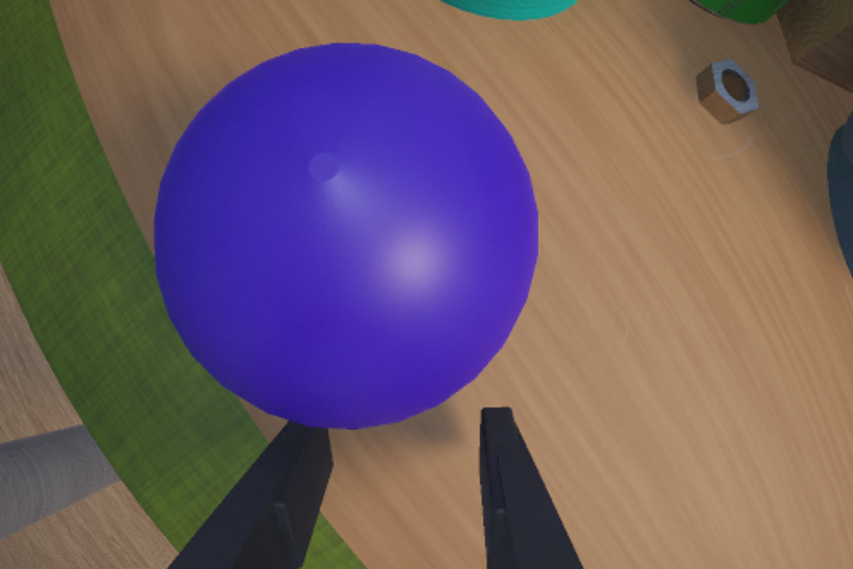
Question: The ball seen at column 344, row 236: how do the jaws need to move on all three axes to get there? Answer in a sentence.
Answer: To touch the ball seen at column 344, row 236, the robot must shift its gripper 0.002 m left, 0.053 m up and 0.038 m back.

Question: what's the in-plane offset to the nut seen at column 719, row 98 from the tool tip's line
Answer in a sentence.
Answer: Lining the jaws up with the nut seen at column 719, row 98 requires a translation of 0.097 m right and 0.083 m up.

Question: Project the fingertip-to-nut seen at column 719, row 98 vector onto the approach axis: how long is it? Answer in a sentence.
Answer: In the pointing direction, the distance still to close between the jaws and the nut seen at column 719, row 98 is 0.054 m.

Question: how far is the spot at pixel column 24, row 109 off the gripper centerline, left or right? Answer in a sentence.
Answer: Measured left/right from the fingertips, the spot at pixel column 24, row 109 sits 0.131 m left.

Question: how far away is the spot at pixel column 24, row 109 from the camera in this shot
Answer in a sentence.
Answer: The spot at pixel column 24, row 109 is at a depth of 0.109 m.

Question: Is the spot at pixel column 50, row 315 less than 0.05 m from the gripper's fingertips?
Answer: No

